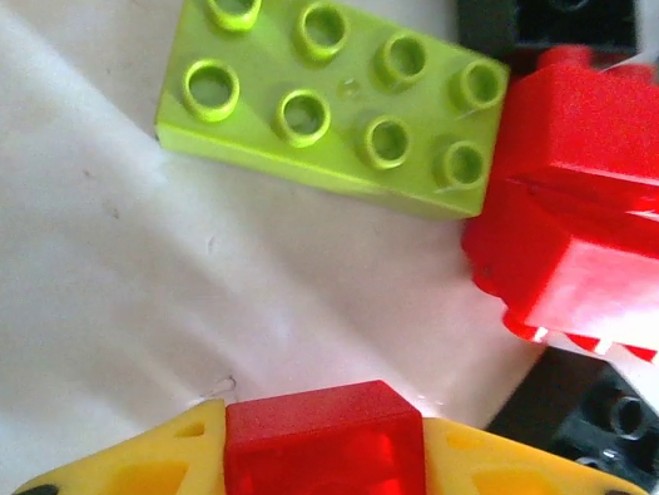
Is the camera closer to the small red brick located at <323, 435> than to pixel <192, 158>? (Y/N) Y
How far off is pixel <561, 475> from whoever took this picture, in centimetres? 6.8 centimetres
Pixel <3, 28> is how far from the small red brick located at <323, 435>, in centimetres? 9.5 centimetres
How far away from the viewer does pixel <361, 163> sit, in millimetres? 91 millimetres
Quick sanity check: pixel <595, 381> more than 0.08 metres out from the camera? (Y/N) Y
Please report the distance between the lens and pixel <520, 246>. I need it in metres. 0.094 metres
